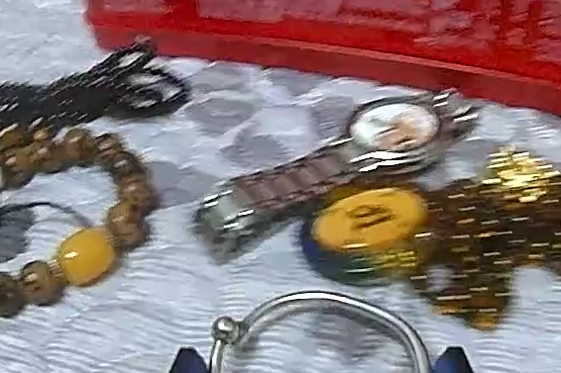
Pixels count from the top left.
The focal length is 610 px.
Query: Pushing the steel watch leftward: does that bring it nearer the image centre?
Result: yes
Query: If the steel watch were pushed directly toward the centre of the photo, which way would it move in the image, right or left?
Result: left
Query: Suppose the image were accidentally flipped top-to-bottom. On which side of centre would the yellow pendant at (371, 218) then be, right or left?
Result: right
